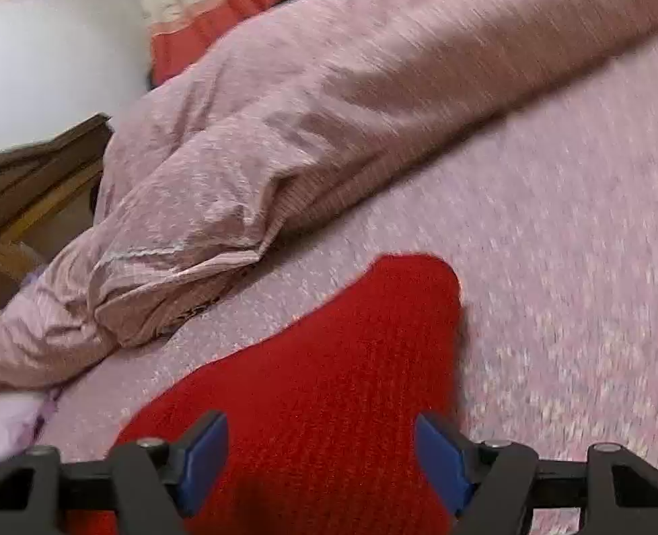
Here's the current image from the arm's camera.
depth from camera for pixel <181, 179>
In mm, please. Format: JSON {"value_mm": 690}
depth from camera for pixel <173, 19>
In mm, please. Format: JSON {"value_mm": 2376}
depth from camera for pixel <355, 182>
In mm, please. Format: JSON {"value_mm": 596}
